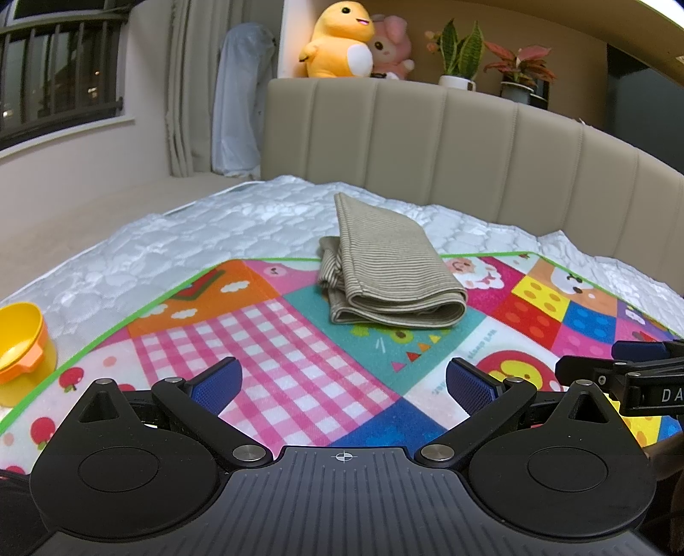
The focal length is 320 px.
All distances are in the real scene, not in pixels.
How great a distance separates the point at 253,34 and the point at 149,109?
2.024 ft

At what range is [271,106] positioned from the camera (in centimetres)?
85.7

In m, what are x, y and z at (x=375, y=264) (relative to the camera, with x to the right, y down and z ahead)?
(0.038, -0.022, 0.376)

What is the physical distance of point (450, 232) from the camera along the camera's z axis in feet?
2.168

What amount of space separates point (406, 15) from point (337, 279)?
124.5 centimetres

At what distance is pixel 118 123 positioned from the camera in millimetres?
1048

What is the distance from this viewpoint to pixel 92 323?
309 millimetres

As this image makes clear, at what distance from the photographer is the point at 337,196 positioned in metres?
0.456

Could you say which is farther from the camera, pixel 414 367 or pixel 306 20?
pixel 306 20

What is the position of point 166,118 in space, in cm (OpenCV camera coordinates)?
(-87.2, -81.0, 125.0)

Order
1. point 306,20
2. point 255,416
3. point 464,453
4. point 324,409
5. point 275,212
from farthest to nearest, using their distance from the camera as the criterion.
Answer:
point 306,20 → point 275,212 → point 324,409 → point 255,416 → point 464,453

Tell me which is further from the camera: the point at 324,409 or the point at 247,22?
the point at 247,22

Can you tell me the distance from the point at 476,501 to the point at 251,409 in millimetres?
210

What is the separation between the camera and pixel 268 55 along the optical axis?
4.191 ft

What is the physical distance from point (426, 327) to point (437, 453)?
31.4 centimetres

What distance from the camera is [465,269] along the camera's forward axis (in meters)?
0.497

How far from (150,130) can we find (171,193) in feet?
1.414

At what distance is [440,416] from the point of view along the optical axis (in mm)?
258

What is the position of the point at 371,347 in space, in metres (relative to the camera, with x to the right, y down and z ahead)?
(0.030, 0.068, 0.332)

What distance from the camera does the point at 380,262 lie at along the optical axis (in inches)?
15.02

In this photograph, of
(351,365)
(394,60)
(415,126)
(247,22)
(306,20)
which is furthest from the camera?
(247,22)

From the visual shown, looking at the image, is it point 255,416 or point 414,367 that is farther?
point 414,367

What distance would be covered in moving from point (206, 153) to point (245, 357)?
151.9 cm
